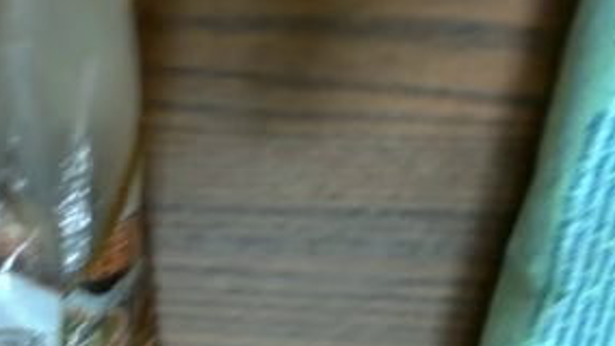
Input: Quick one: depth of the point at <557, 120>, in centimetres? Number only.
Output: 10.4
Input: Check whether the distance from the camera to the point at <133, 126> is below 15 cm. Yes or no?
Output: Yes
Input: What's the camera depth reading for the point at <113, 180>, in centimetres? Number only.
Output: 10.7
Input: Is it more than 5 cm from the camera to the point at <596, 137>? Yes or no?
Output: Yes
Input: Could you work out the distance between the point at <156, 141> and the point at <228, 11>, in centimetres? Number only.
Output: 2.7
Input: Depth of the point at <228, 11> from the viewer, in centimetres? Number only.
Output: 11.3
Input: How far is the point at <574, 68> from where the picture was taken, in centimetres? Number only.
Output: 9.9
